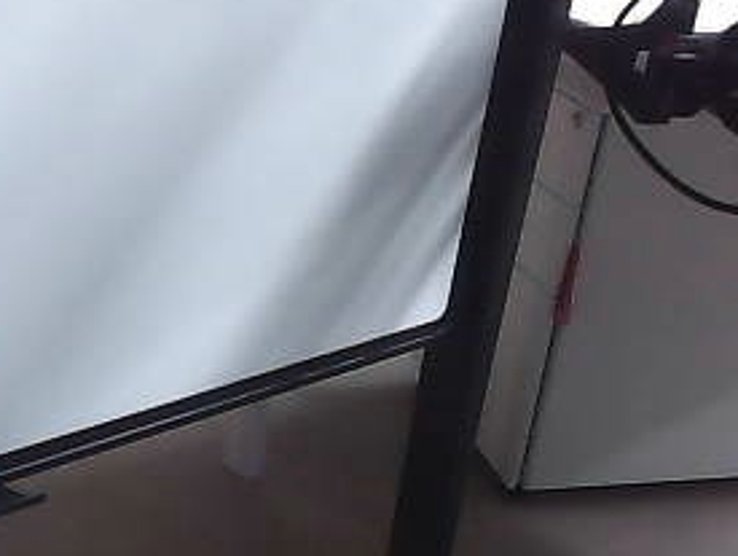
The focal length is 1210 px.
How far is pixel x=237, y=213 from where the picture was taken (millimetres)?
594

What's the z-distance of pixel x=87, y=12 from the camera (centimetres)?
49.0

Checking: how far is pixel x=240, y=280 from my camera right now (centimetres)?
61.3

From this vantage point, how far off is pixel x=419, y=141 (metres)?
0.675

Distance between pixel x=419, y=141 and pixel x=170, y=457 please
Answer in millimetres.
1259

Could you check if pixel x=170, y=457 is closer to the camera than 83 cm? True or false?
false

